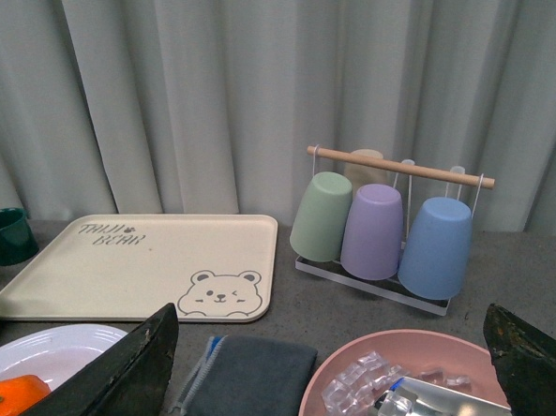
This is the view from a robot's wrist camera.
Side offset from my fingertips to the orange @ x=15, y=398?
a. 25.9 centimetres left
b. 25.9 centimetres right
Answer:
a. 25.9 centimetres left
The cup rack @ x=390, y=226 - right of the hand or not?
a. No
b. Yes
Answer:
b. Yes
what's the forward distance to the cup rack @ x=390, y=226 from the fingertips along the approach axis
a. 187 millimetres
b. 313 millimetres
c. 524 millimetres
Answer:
b. 313 millimetres
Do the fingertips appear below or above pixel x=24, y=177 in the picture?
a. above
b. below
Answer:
b. below
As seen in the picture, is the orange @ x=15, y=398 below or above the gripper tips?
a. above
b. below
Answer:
b. below
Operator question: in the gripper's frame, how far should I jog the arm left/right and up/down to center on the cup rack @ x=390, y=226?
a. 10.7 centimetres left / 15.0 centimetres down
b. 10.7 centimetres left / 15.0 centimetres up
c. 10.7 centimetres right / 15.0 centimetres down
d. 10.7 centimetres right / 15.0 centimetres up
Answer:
c. 10.7 centimetres right / 15.0 centimetres down
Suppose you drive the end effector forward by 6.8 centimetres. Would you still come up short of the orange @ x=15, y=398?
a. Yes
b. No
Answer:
a. Yes
